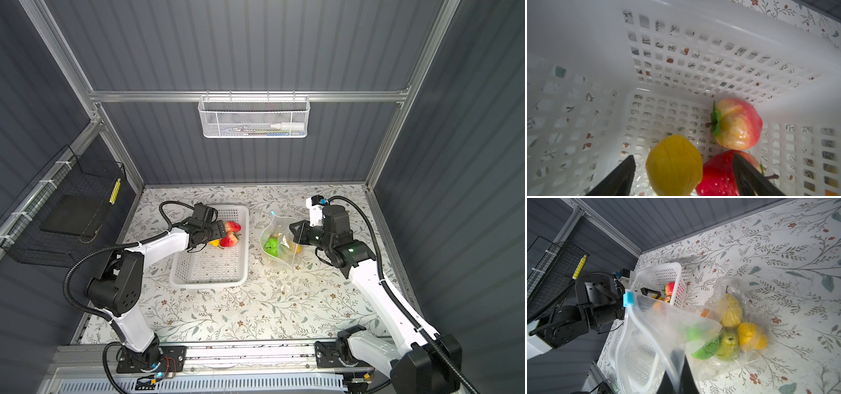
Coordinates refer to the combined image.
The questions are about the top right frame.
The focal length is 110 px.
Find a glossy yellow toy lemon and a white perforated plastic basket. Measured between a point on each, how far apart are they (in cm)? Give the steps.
Glossy yellow toy lemon: at (674, 164), depth ~ 9.5 cm
White perforated plastic basket: at (696, 51), depth ~ 9.2 cm
Offset in the image plane ~ 9.2 cm
Depth offset = 9.5 - 9.2 = 0.3 cm
Distance = sqrt(offset in the image plane**2 + depth offset**2) = sqrt(9.2**2 + 0.3**2) = 9.2 cm
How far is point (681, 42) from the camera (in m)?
0.086
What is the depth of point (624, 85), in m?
0.140
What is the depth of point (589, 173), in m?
0.115
